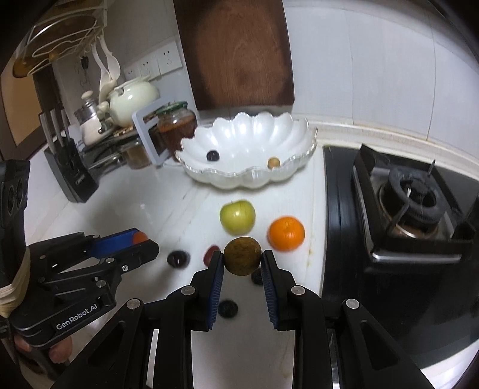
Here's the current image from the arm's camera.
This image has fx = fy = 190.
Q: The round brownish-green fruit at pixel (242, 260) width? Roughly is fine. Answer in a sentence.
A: The breadth of the round brownish-green fruit at pixel (242, 260) is about 1 in.
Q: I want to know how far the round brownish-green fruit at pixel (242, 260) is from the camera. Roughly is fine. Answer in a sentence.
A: The estimated depth of the round brownish-green fruit at pixel (242, 260) from the camera is 4 in.
